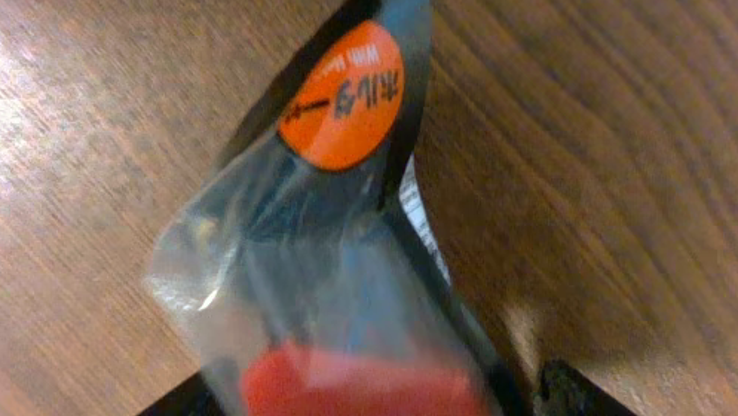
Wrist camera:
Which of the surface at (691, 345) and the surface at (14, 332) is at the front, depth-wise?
surface at (691, 345)
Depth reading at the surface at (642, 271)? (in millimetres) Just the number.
95
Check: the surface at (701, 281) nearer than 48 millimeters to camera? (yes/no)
No
